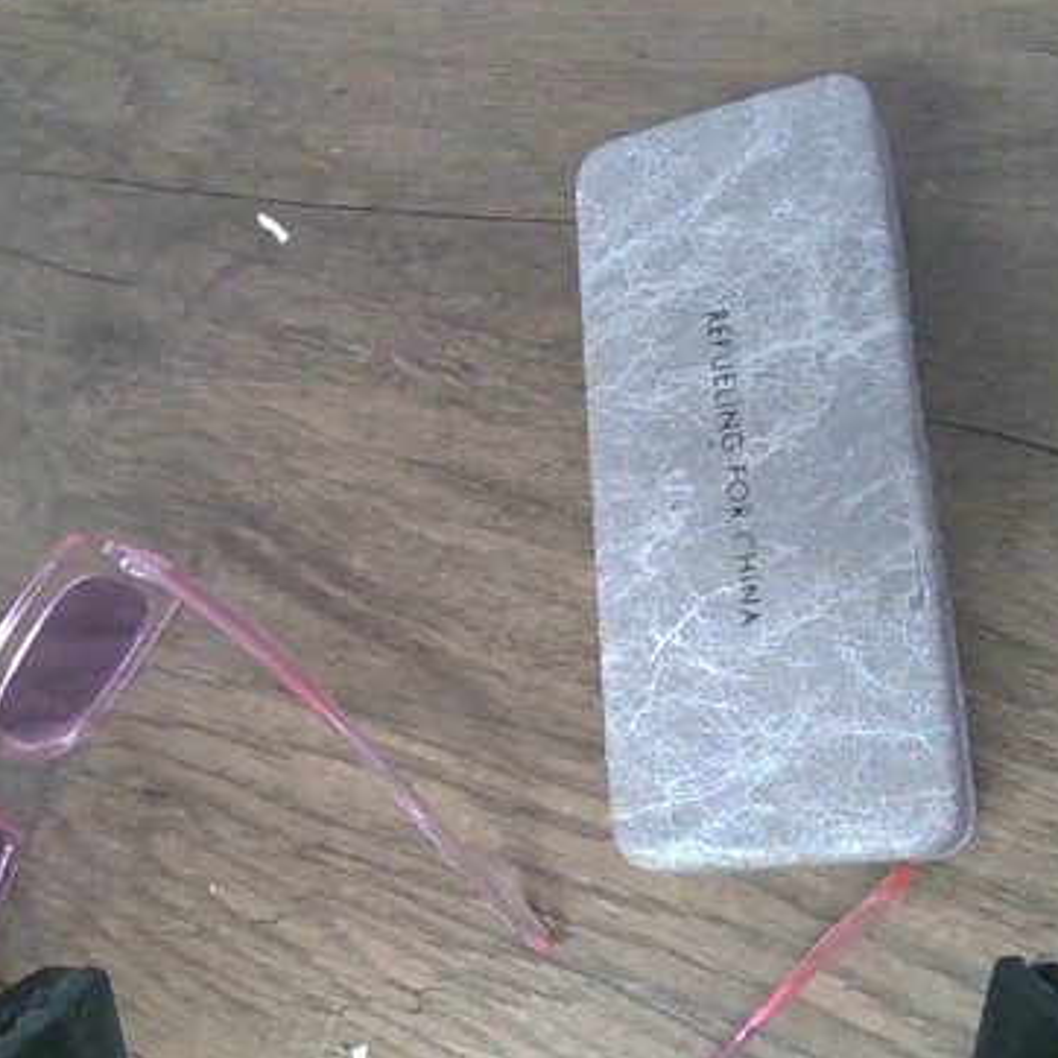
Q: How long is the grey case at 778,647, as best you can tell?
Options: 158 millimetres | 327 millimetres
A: 158 millimetres
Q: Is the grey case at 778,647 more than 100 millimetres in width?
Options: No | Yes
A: No
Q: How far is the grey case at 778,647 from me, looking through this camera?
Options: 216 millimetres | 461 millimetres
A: 216 millimetres
